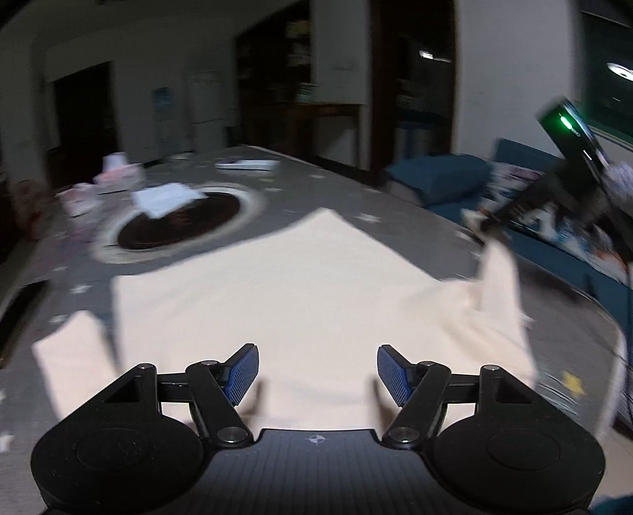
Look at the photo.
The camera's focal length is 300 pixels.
Not the pixel distance, the real one: how far is the surface at column 234, row 140 from the surface at column 200, row 39?
Roughly 6ft.
I need the actual distance from the surface at column 174, row 95 to the surface at column 167, row 393, not the on-screen one.
Roughly 16ft.
So how far away from us is the surface at column 234, row 140 in this picture?
Roughly 13ft.
Say how far the surface at column 305, row 379 is from the surface at column 388, row 143.
Roughly 9ft.
Which is closest to the camera between the surface at column 374, row 376 and the surface at column 174, row 95?
The surface at column 374, row 376.
Along the viewing direction, how far away is the surface at column 388, row 143?
Roughly 8ft.
